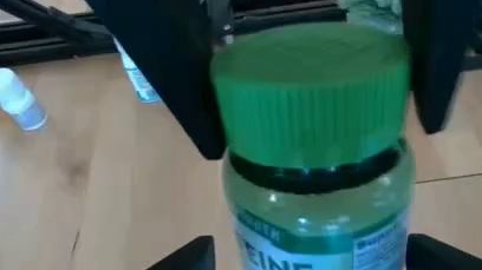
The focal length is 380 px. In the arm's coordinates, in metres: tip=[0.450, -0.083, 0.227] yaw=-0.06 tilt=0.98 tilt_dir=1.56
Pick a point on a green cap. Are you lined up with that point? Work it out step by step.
Green cap: pixel (313, 101)
Going straight down, the gripper lands at: (319, 251)
Gap right in the picture ≈ 0.000 m
Gap up in the picture ≈ 0.003 m
Picture right, in the arm's axes = (cos(yaw), sin(yaw)) = (cos(-0.06), sin(-0.06)) = (0.998, -0.060)
Picture up, in the arm's axes = (-sin(yaw), cos(yaw)) = (0.060, 0.998)
Move = gap right × picture right + gap up × picture up = 0.000 × (0.998, -0.060) + 0.003 × (0.060, 0.998) = (0.000, 0.003) m
New position = tip + move = (0.450, -0.083) + (0.000, 0.003) = (0.450, -0.080) m
Length of the move = √(0.000² + 0.003²) = 0.003 m
Lined up (within 0.02 m)? 0.003 < 0.02, so yes
